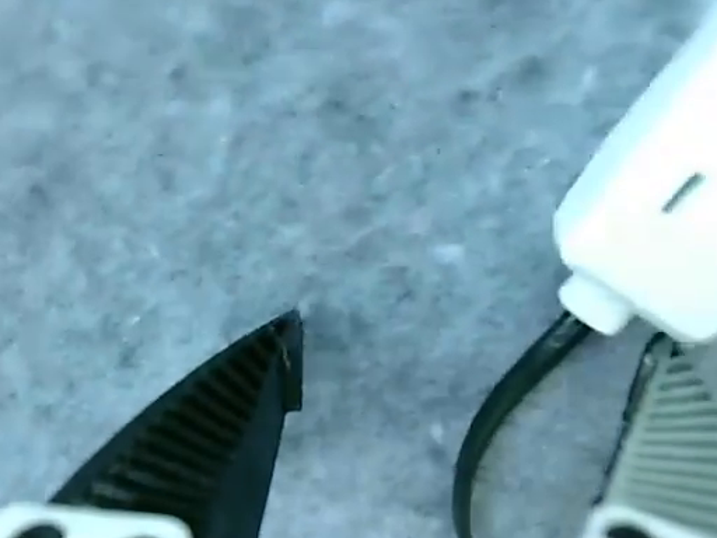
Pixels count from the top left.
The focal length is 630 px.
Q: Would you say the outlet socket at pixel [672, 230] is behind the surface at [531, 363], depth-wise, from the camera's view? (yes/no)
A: no
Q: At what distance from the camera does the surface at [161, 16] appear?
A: Close to 9.8cm.
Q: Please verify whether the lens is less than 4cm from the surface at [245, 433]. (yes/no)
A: no
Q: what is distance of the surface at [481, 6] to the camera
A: It's 9.7cm away.
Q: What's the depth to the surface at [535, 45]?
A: I'd say 10.0cm.
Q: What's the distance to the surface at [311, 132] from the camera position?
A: Roughly 10.6cm from the viewpoint.
